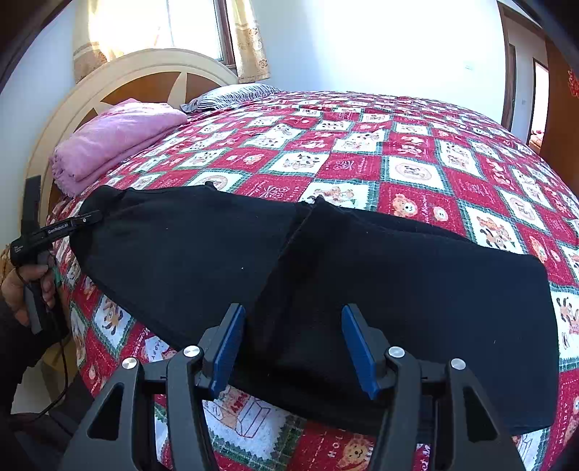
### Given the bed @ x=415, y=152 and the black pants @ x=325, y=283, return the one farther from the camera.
The bed.

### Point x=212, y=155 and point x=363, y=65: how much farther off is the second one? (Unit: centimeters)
The gap is 113.0 cm.

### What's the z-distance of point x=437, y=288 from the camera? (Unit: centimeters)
Looks like 11.5 cm.

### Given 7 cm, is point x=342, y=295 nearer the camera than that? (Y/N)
N

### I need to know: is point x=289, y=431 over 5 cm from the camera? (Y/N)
Y

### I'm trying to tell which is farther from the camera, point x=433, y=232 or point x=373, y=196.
Point x=373, y=196 is more distant.

